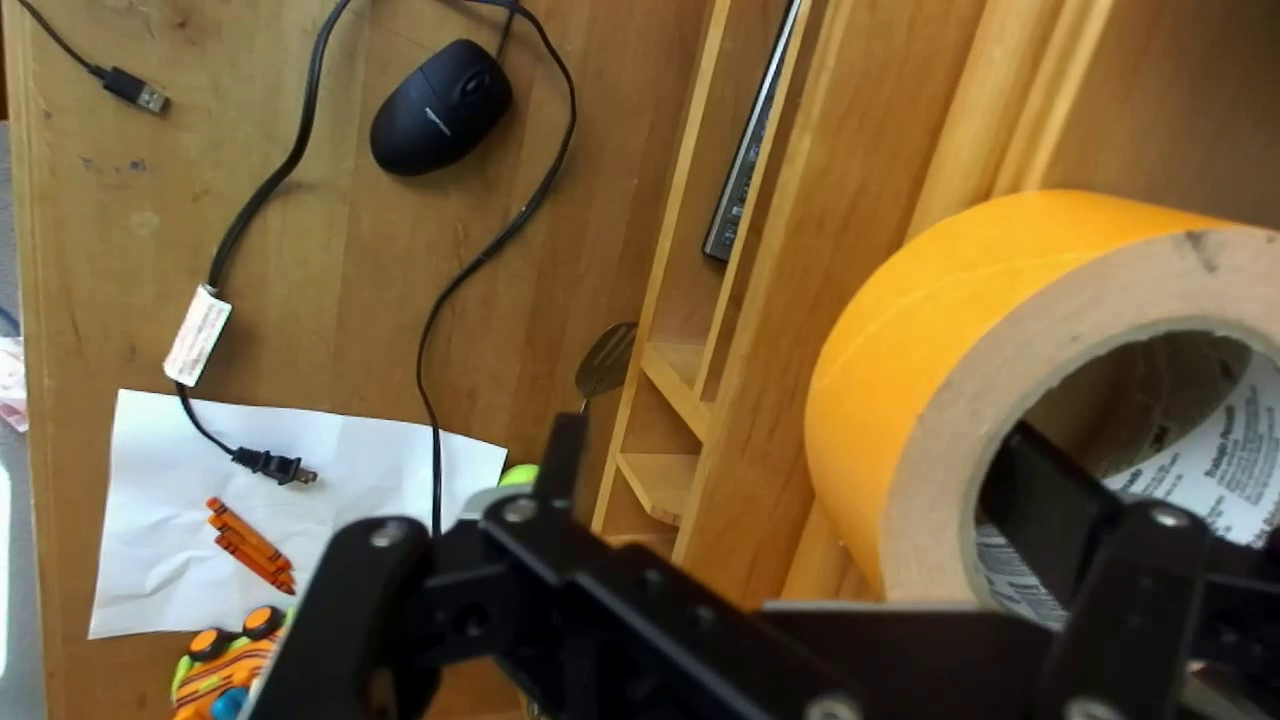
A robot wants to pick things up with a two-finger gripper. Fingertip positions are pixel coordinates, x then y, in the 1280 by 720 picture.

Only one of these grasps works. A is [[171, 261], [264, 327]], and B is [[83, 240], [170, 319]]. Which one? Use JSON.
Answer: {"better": "A", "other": "misses"}

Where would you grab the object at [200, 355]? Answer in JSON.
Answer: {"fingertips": [[166, 317], [235, 341]]}

